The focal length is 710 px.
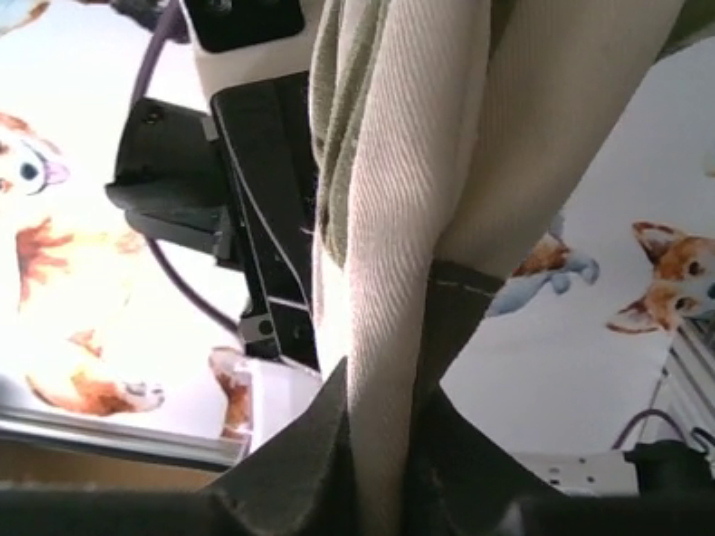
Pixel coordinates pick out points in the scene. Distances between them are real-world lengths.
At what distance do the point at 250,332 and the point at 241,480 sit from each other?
0.201 m

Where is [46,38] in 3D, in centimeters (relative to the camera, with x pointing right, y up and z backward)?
(-33.8, 25.0, -79.1)

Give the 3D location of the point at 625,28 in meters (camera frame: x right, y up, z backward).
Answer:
(0.039, 0.035, -0.102)

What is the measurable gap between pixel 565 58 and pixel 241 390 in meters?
0.875

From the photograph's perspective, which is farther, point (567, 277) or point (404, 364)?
point (567, 277)

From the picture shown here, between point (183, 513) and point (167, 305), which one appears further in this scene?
point (167, 305)

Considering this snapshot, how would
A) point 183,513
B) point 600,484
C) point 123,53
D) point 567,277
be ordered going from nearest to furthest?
point 183,513 → point 600,484 → point 123,53 → point 567,277

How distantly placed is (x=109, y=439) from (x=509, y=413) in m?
0.533

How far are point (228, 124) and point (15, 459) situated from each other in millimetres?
885

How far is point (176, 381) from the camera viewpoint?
94.3 centimetres

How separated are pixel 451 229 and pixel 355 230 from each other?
0.054ft

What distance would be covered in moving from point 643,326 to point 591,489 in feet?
1.153

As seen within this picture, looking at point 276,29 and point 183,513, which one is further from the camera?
point 276,29

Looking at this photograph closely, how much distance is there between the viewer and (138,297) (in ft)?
2.960

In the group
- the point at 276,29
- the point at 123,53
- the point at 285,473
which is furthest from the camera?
the point at 123,53

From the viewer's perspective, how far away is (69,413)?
3.215 feet

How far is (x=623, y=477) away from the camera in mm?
587

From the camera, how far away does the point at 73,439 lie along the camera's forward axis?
0.955 metres

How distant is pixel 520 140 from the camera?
0.355ft

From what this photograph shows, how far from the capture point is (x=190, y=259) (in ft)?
2.877

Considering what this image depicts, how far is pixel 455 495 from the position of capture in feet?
0.246

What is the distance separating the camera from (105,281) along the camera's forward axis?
898 millimetres

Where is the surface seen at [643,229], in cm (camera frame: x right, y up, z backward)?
(33.8, 4.6, -82.0)
